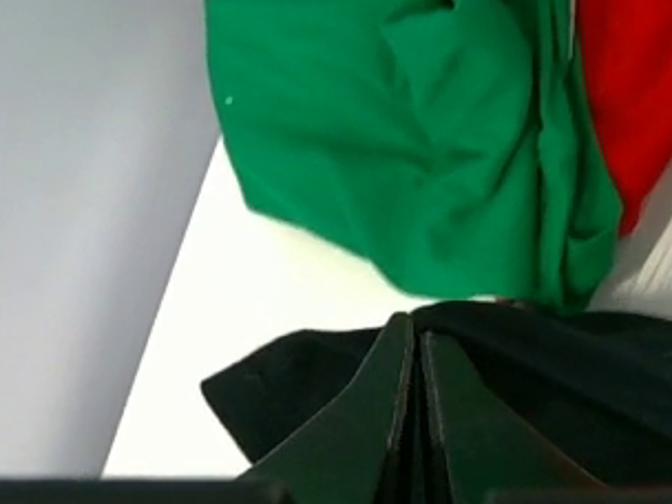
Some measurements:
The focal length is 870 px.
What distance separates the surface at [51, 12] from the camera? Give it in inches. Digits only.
17.5
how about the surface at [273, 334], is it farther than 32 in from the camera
No
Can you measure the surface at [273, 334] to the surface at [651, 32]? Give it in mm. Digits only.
275
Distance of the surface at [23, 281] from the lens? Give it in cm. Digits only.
52.3
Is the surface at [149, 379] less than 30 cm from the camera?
No
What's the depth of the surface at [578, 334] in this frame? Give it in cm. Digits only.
35.3
